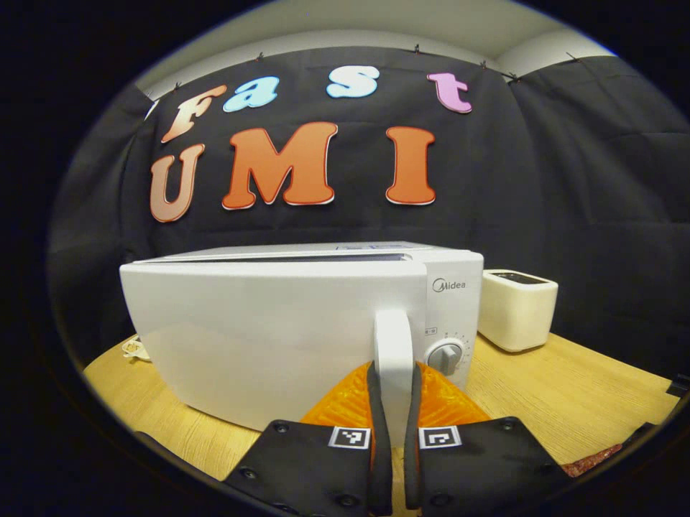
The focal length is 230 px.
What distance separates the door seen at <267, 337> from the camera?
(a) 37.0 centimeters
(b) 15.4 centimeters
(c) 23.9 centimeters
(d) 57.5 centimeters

(b)

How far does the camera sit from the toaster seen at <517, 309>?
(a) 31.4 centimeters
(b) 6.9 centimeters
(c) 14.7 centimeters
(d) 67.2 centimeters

(a)

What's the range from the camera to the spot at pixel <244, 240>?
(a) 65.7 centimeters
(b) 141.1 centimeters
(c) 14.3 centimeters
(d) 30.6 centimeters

(a)

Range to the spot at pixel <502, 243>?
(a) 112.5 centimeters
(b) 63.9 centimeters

(b)

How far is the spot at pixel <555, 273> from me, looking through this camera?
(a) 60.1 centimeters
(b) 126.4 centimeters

(a)

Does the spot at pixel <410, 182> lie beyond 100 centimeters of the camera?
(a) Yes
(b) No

(b)

